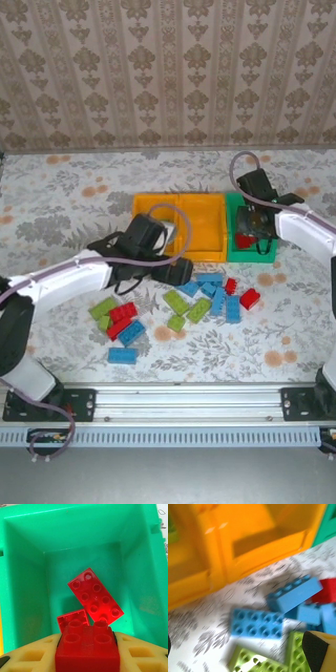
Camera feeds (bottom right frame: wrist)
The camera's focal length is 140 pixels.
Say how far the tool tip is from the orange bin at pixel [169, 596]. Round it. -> 7cm.
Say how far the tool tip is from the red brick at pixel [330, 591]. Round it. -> 15cm.
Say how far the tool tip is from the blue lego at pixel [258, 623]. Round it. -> 7cm.
